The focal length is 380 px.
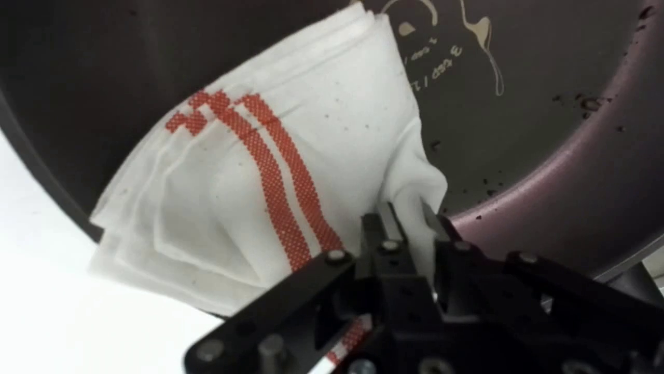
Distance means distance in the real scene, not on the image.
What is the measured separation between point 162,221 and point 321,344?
84 mm

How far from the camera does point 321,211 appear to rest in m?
0.163

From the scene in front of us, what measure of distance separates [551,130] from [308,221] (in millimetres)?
145

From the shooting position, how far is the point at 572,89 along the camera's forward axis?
0.199 metres

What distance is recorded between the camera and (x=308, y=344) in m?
0.102

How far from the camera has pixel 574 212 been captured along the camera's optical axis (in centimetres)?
21.0

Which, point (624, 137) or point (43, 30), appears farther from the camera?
point (624, 137)

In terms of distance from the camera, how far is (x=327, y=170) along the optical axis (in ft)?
0.536

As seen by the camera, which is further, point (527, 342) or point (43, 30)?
point (43, 30)

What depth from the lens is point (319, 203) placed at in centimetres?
16.3

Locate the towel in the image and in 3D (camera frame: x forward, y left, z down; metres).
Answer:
[332,119], at (0.162, 0.000, -0.029)

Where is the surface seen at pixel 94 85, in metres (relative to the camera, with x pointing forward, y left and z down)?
(0.161, 0.100, -0.043)

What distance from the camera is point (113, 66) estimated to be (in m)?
0.163

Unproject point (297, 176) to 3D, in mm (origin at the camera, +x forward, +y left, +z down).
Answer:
(161, 15, -5)

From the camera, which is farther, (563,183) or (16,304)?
(16,304)

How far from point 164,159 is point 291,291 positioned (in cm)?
8.7

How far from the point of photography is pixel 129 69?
0.167m

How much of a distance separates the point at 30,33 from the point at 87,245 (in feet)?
0.437
